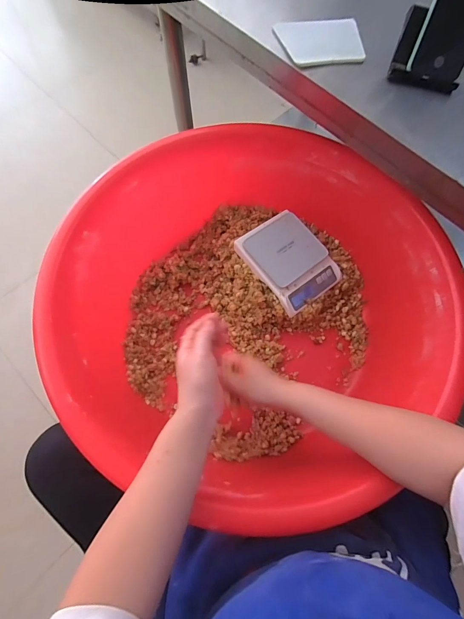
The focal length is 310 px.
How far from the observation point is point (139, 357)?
0.59 metres

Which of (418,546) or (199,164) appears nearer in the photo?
(418,546)

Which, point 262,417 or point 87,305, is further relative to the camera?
point 262,417

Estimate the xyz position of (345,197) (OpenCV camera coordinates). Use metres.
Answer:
(0.219, -0.216, 0.608)

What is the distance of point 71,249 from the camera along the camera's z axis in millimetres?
478

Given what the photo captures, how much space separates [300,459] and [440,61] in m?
0.61

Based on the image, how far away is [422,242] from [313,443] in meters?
0.39

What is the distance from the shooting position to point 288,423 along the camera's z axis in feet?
1.88

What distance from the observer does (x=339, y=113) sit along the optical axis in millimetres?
454

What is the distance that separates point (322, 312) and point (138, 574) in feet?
1.66

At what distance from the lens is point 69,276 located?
47.7 cm

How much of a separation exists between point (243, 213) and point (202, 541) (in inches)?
22.60

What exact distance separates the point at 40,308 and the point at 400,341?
578 millimetres

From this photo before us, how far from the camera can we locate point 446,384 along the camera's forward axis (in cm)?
43.6

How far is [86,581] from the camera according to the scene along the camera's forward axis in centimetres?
29.4

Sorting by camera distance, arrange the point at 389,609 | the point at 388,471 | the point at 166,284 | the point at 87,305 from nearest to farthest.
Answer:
the point at 389,609
the point at 388,471
the point at 87,305
the point at 166,284

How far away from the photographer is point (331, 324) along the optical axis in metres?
0.65

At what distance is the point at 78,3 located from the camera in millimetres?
1750

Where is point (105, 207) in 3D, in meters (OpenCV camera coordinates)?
(-0.210, -0.169, 0.522)

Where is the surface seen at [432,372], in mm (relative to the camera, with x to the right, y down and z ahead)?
(297, 94, 465)

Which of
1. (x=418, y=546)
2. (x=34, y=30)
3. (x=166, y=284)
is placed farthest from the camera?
(x=34, y=30)

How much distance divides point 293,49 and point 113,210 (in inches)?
14.45

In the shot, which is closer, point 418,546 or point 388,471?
point 388,471
